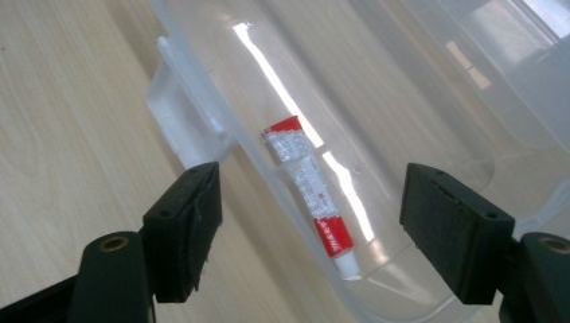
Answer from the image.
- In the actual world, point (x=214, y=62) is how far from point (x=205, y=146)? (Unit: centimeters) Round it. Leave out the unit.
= 12
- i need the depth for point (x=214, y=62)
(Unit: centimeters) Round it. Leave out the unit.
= 26
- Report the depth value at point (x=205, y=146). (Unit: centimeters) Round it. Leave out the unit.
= 17
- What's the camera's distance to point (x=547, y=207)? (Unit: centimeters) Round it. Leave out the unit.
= 24
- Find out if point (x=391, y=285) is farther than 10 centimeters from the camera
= yes
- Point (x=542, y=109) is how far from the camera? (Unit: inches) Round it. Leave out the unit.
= 10
